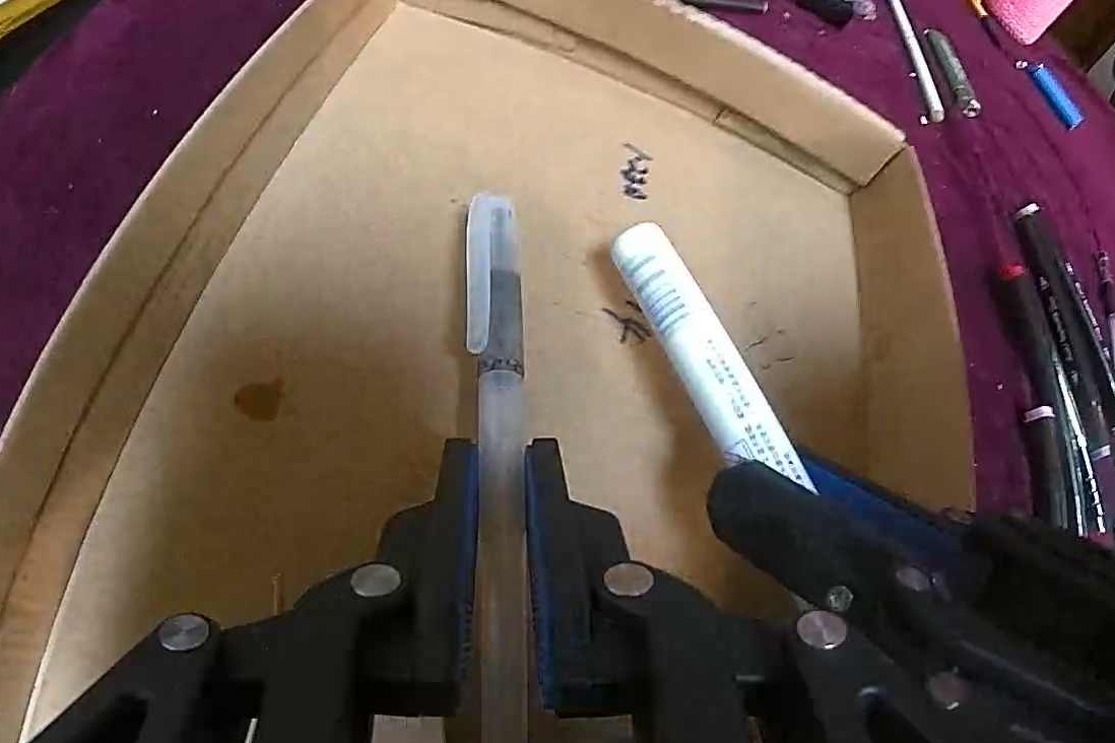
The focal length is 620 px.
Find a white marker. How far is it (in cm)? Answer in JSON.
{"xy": [697, 340], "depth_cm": 14.5}
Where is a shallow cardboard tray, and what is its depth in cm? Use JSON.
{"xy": [900, 340], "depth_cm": 17.4}
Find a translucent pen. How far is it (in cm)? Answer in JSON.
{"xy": [495, 312], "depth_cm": 14.3}
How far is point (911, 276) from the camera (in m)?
0.179
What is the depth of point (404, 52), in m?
0.199
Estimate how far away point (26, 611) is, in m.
0.087
